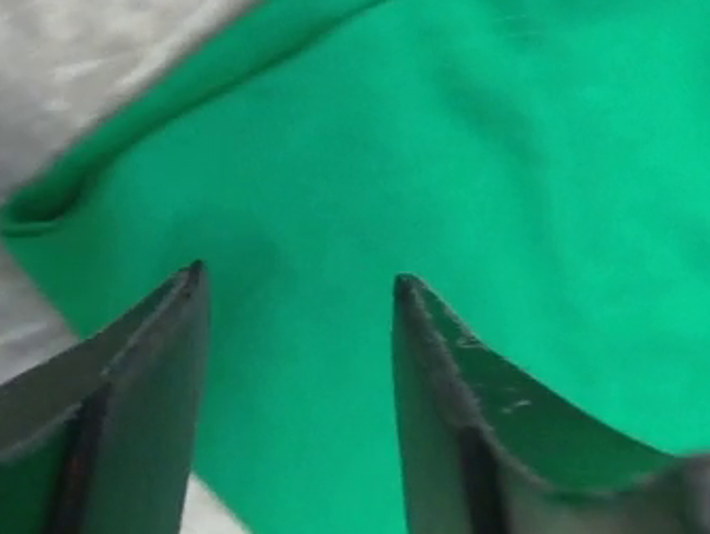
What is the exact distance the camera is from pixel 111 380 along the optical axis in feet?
0.305

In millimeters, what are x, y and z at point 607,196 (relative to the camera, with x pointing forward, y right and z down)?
(263, 80, -23)

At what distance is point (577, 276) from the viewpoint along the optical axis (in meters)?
0.268

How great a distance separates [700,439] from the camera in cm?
36.8

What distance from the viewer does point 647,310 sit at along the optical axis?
302 millimetres

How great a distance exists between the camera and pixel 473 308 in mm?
240

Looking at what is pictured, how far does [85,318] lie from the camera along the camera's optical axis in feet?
0.549

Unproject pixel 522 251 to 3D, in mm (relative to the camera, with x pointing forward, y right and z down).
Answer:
(244, 49, -5)

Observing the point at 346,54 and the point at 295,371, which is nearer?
the point at 346,54

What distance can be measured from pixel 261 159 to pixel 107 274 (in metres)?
0.041

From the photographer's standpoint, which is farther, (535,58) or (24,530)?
(535,58)

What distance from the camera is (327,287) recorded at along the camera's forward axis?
0.670 ft

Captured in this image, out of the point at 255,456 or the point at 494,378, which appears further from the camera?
the point at 255,456

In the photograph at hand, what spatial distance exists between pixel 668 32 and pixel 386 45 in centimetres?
11.4

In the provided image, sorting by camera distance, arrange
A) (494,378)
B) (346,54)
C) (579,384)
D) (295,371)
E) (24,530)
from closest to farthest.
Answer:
(24,530)
(494,378)
(346,54)
(295,371)
(579,384)

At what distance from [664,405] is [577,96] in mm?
155

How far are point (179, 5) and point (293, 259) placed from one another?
0.212 ft

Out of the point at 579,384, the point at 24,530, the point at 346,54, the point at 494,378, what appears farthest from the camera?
the point at 579,384

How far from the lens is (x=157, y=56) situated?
0.527 ft

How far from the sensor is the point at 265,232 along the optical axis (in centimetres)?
18.7

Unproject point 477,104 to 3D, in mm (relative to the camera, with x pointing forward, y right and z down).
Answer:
(208, 31, -41)

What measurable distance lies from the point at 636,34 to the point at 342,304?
0.403ft

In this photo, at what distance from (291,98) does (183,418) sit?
81mm
